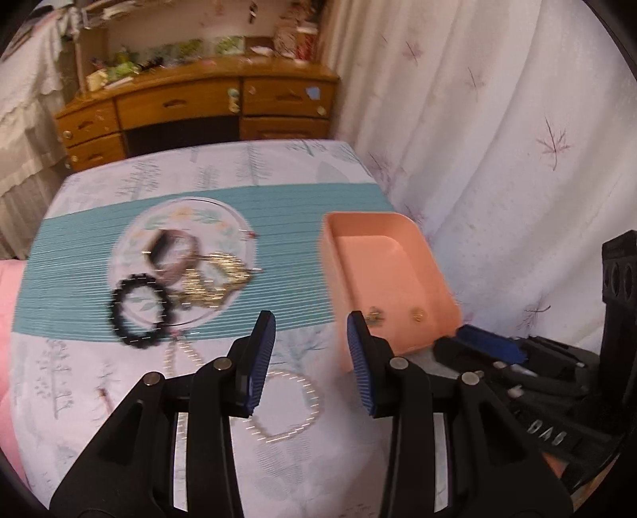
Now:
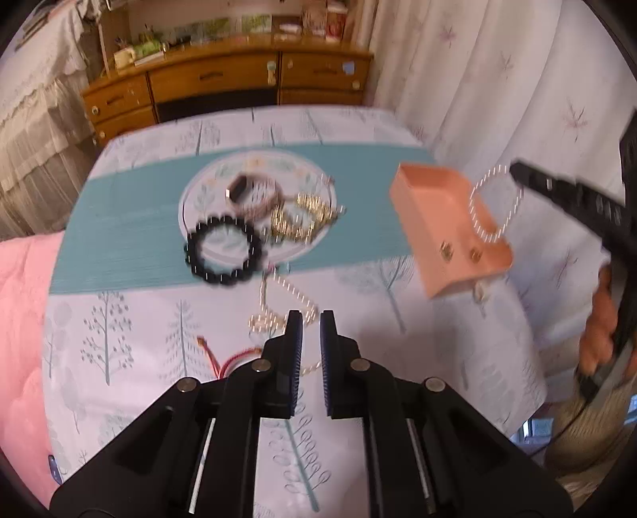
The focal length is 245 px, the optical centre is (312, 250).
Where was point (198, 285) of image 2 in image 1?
[120, 343]
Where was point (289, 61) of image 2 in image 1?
[251, 87]
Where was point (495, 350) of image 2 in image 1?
hidden
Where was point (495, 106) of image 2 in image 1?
[461, 132]
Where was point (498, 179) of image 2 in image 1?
[460, 216]
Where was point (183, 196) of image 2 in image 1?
[114, 248]
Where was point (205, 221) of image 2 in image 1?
[126, 279]
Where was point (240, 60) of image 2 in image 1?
[203, 87]
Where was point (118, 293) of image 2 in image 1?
[60, 341]
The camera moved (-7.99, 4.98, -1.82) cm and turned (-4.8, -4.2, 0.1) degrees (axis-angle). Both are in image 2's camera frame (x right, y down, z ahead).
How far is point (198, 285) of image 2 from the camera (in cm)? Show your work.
Match in image 1: (120, 343)
Lens distortion: too large to triangulate
Estimated depth ≈ 23.4 cm
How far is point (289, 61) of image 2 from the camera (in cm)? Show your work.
Match in image 1: (251, 87)
Lens distortion: too large to triangulate
Estimated depth ≈ 68.6 cm
